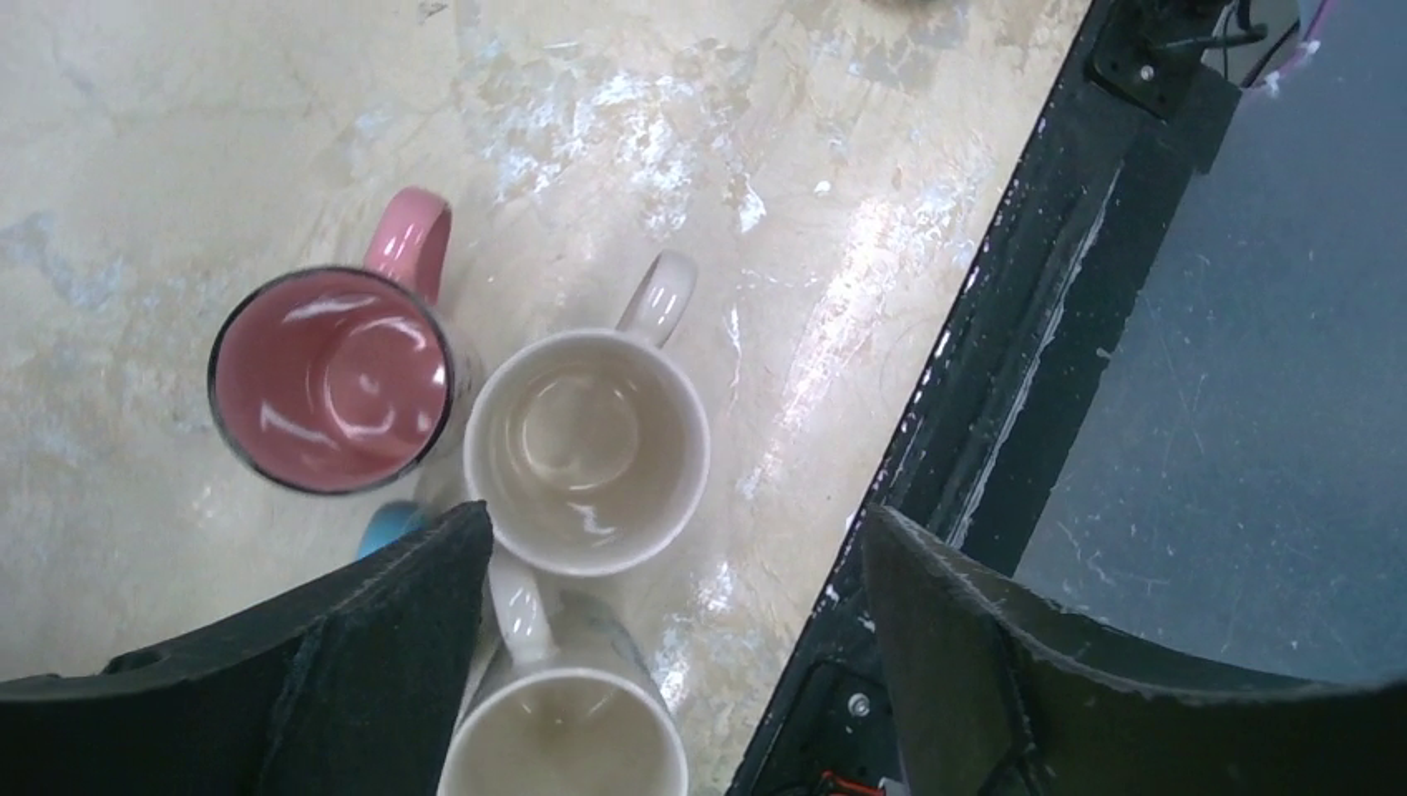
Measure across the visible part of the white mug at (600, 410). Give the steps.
Real size: about 8.8 cm
Edges: (549, 336), (681, 527)
Size in the image = sqrt((681 - 549)^2 + (527 - 336)^2) = 232 px
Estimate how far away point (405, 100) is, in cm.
38.0
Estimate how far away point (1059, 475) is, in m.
0.456
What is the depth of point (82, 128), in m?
0.349
